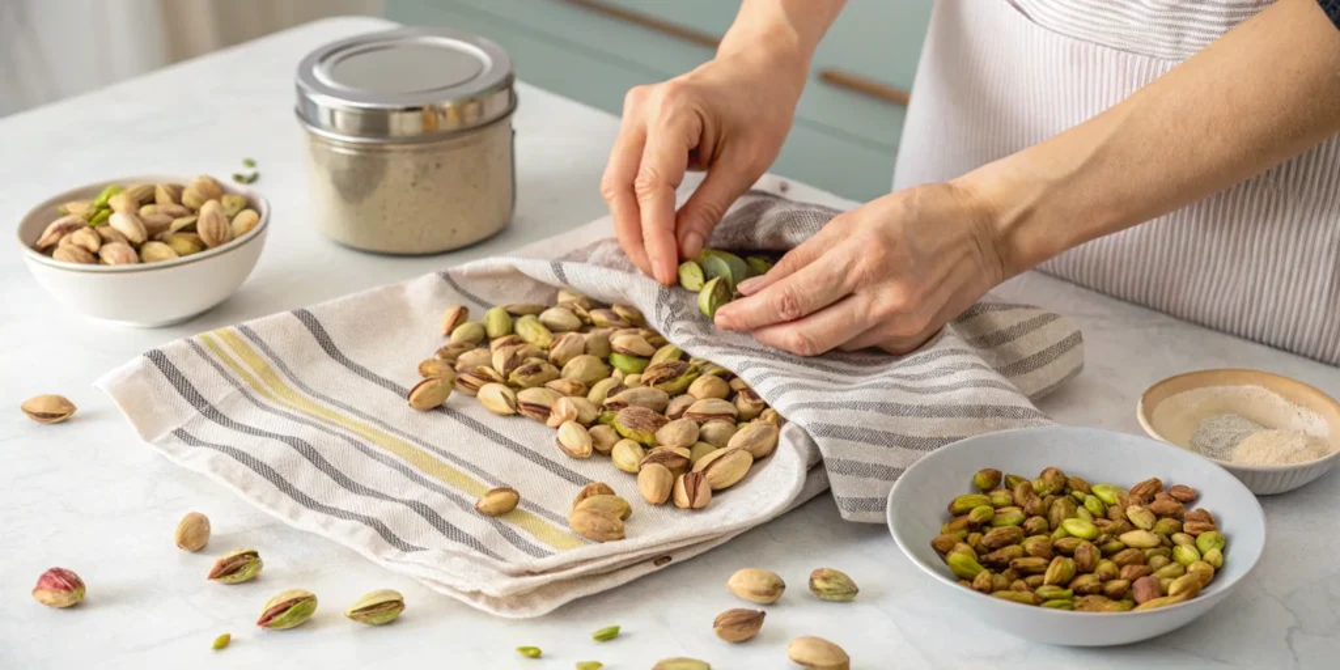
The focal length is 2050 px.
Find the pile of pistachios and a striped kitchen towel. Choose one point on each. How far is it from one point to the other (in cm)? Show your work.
Pile of pistachios: pixel (605, 399), depth ≈ 103.3 cm
Striped kitchen towel: pixel (440, 461), depth ≈ 99.0 cm
Difference in the image plane ≈ 8.3 cm
Depth difference = 103.3 − 99.0 = 4.3 cm
Straight-line distance = √(difference in the image plane² + depth difference²) = √(8.3² + 4.3²) = 9.3 cm
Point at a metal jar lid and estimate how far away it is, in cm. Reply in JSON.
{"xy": [403, 87], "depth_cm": 115.2}
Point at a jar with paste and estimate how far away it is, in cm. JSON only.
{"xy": [408, 140], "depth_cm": 113.1}
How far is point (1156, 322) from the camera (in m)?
1.142
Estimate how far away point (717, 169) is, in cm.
114.9
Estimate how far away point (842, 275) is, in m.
1.029
